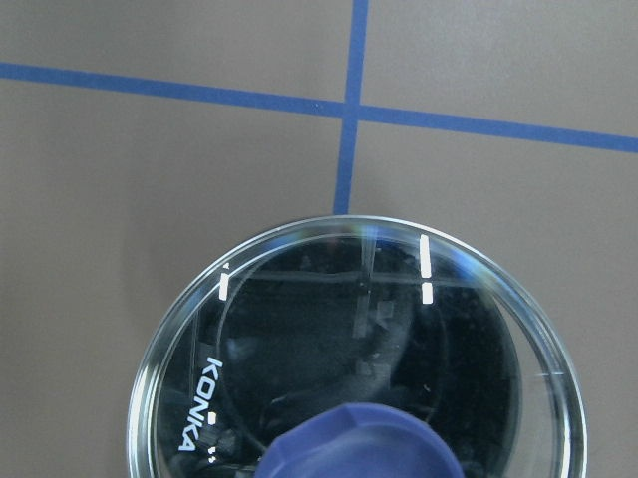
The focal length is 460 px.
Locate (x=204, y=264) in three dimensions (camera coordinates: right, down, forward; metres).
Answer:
(-0.074, 0.015, 0.301)

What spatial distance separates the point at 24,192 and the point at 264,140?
0.521ft

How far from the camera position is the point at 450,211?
0.303 metres

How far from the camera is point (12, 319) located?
29.9 cm

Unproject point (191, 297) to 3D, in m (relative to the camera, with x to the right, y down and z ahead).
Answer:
(-0.062, 0.028, 0.226)

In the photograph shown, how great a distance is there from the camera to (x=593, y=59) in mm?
302

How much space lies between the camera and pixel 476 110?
302 millimetres

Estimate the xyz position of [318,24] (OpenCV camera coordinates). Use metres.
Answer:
(0.000, -0.140, 0.299)

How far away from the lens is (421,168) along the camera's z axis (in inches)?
11.89

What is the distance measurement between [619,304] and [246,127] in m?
0.272

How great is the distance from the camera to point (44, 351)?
0.300 m

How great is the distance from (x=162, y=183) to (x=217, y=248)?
0.055 metres

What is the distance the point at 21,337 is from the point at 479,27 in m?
0.360

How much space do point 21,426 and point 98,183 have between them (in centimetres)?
16.7

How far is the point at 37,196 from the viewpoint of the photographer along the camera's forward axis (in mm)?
298

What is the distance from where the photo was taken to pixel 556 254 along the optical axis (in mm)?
304

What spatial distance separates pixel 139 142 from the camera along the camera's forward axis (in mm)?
299

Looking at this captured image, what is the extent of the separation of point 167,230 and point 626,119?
0.309 meters
